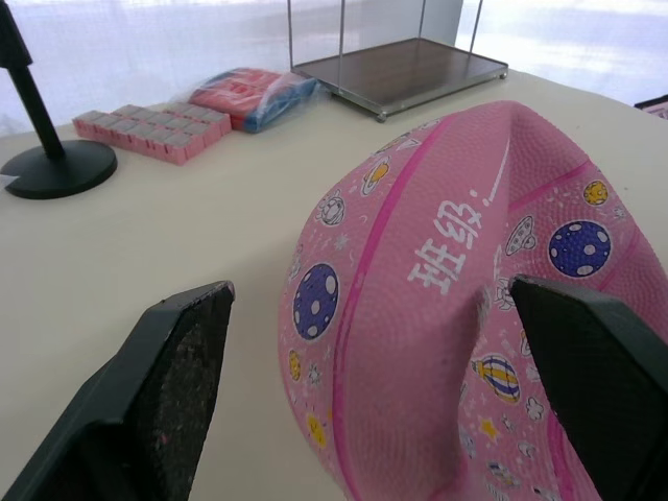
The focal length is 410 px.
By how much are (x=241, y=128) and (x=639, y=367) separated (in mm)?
471

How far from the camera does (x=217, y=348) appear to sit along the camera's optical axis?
0.297ft

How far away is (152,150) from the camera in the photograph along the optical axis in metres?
0.42

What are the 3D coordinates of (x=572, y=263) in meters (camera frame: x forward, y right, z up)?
(0.162, 0.094, -0.004)

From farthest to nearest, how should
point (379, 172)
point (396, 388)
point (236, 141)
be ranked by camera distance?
1. point (236, 141)
2. point (379, 172)
3. point (396, 388)

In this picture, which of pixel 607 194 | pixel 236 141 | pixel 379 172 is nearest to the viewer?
pixel 379 172

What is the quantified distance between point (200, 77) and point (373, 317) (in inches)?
23.01

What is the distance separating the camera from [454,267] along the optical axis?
96 millimetres

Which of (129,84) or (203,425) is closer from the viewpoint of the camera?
(203,425)

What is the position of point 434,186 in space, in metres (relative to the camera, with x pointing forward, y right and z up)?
(0.105, 0.025, 0.017)

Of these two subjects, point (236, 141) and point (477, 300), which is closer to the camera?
point (477, 300)

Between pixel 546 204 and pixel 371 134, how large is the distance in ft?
1.13

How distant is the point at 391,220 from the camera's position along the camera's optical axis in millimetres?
99

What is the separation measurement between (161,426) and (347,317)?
0.04m

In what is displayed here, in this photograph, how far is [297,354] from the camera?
11.2 cm

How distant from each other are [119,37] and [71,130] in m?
0.13

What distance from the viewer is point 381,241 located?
0.316 ft

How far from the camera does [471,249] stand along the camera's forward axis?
0.10 meters

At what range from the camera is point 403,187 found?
0.10m

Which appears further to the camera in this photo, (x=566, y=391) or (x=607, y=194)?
(x=607, y=194)

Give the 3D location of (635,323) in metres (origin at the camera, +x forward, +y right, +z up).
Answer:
(0.070, 0.051, -0.012)

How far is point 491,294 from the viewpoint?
0.333 feet
